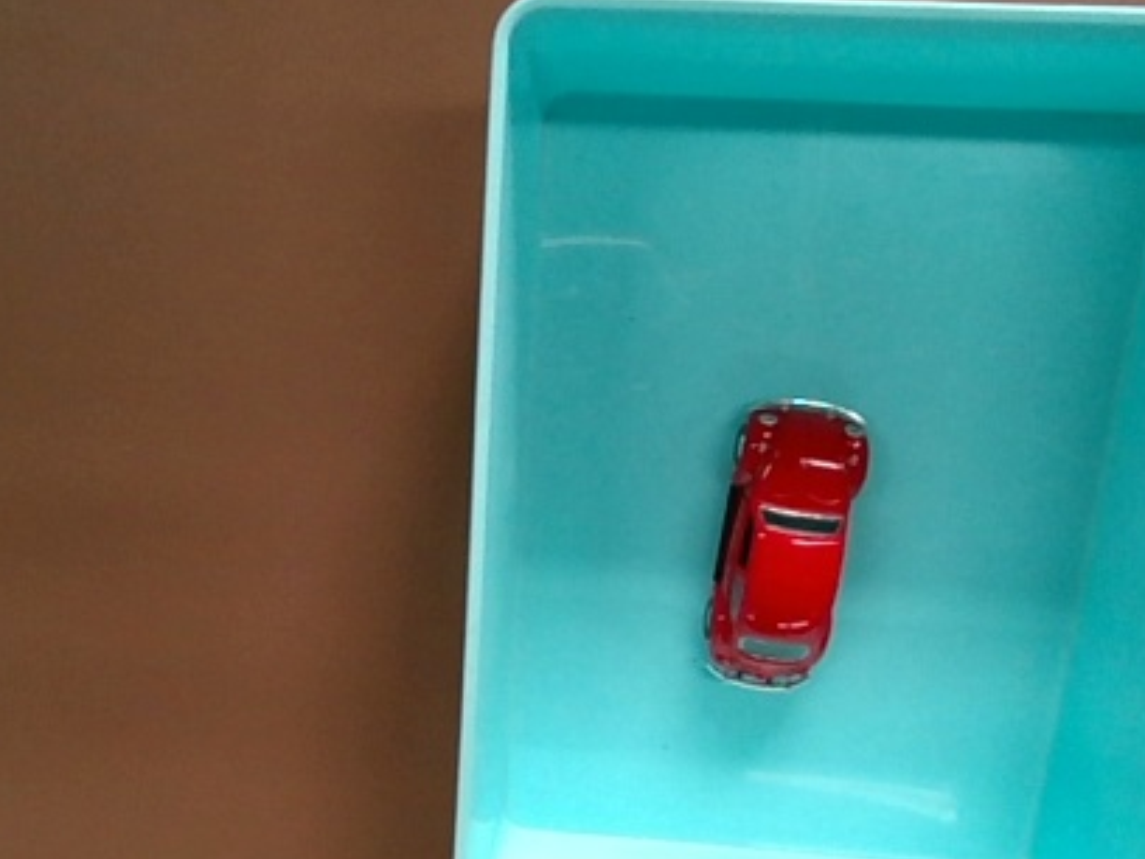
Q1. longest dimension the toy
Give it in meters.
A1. Maybe 0.101 m.

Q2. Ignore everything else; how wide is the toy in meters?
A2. 0.042 m

